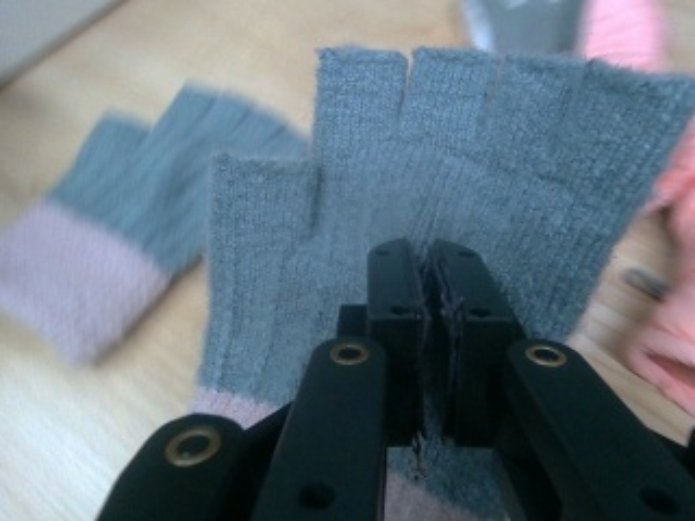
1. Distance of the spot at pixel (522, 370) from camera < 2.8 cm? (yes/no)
No
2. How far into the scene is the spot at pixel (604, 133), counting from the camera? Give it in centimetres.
It's about 9.2 cm away.
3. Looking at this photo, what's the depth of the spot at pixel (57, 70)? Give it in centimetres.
Estimated at 30.2 cm.
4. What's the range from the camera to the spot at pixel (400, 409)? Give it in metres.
0.077 m or so.
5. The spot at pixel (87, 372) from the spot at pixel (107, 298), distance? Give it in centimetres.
Roughly 3.2 cm in a straight line.
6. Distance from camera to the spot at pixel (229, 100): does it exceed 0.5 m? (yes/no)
No
